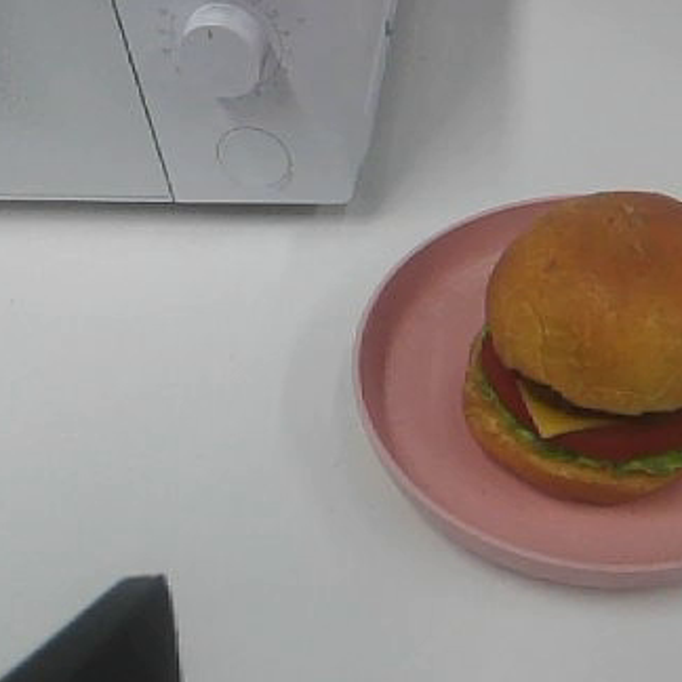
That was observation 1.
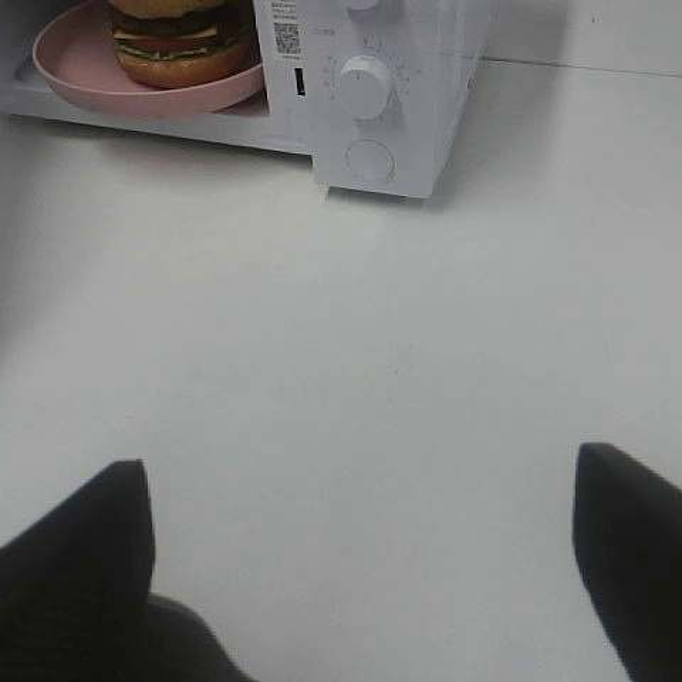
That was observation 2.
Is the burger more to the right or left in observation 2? left
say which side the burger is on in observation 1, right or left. right
